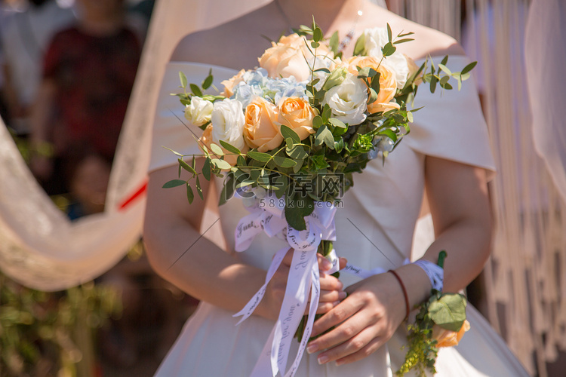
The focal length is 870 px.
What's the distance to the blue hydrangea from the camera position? about 101 centimetres
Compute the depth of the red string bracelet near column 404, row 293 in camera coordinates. about 109 centimetres
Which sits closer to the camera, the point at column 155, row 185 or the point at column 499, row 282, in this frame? the point at column 155, row 185
